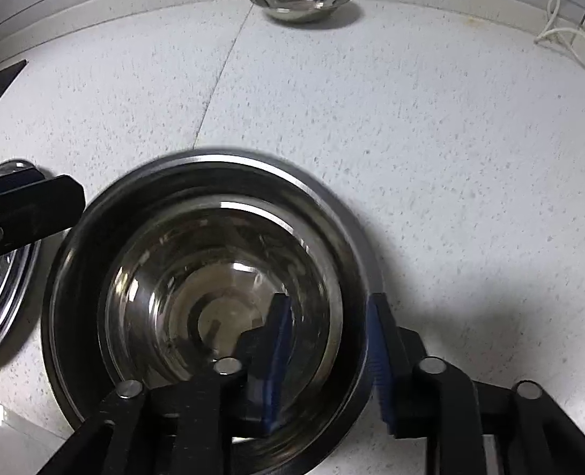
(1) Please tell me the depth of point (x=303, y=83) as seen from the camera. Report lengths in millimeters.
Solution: 282 millimeters.
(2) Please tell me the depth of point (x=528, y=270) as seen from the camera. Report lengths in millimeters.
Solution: 187 millimeters.
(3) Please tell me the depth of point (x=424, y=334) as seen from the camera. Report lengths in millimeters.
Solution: 176 millimeters.
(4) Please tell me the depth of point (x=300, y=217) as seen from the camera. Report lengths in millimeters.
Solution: 176 millimeters.
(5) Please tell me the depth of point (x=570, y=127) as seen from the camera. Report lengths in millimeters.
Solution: 254 millimeters.
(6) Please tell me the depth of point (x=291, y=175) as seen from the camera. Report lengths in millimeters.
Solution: 173 millimeters.
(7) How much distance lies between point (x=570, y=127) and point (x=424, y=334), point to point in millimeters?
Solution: They're about 306 millimeters apart.
